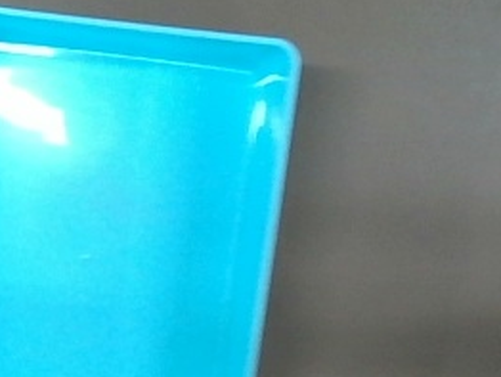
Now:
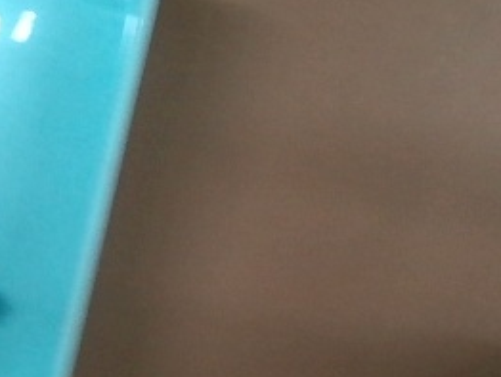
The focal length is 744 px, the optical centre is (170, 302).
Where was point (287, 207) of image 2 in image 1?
[382, 205]
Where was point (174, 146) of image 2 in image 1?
[295, 172]
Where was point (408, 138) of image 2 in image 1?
[462, 143]
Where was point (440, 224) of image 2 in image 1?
[495, 202]
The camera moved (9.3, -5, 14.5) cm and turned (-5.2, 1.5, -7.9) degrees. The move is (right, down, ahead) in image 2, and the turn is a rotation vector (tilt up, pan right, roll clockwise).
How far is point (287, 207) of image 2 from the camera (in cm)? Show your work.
Match in image 1: (382, 205)
Lens distortion: small
Without the rotation = (382, 205) rotated by (5.2, -1.5, 7.9) degrees = (380, 166)
Shift in x = 380 - 287 = 93 px
Pixels from centre = 380 - 170 = 210 px
Depth = (focal length * move right - pixels from centre * move ahead) / shift = (744 * 9.3 - 210 * 14.5) / 93 = (6919.2 - 3045) / 93 = 3874.2 / 93 = 41.7 cm
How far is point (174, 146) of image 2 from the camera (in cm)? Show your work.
Match in image 1: (295, 172)
Lens distortion: small
Without the rotation = (295, 172) rotated by (5.2, -1.5, 7.9) degrees = (299, 120)
Shift in x = 299 - 174 = 125 px
Pixels from centre = 299 - 170 = 129 px
Depth = (focal length * move right - pixels from centre * move ahead) / shift = (744 * 9.3 - 129 * 14.5) / 125 = (6919.2 - 1870.5) / 125 = 5048.7 / 125 = 40.4 cm
